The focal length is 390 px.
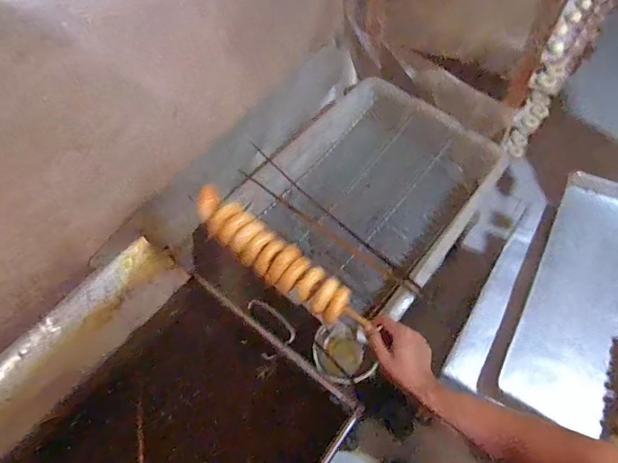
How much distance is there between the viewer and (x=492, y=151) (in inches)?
40.24

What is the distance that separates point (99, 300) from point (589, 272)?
1154 millimetres

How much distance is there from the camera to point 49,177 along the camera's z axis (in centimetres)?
68.3

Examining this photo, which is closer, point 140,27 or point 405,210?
point 140,27

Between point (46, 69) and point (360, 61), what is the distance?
88.2cm

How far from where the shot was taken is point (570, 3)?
3.698 feet

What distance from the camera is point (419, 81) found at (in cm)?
119.6

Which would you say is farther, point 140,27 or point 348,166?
point 348,166

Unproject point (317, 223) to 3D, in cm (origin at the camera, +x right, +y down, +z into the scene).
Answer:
(2.2, -2.1, 97.9)

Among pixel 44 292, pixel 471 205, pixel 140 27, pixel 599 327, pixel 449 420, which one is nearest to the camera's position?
pixel 449 420

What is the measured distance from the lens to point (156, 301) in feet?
2.901

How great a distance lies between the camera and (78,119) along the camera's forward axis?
693 millimetres

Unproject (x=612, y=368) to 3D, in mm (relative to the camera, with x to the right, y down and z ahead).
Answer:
(649, 294, 806)

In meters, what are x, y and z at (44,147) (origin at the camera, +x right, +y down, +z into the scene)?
(-0.442, -0.141, 0.662)

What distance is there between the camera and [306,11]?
1032 millimetres

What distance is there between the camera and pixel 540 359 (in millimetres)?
826

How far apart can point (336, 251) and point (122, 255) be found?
1.626 ft

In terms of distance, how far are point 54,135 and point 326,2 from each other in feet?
2.573

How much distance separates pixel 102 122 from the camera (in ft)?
2.381

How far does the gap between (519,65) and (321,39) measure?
0.546m

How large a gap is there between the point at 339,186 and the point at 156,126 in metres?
0.511

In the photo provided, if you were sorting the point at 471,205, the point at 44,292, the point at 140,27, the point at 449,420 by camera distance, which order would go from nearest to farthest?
the point at 449,420, the point at 140,27, the point at 44,292, the point at 471,205

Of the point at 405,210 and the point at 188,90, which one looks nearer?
the point at 188,90
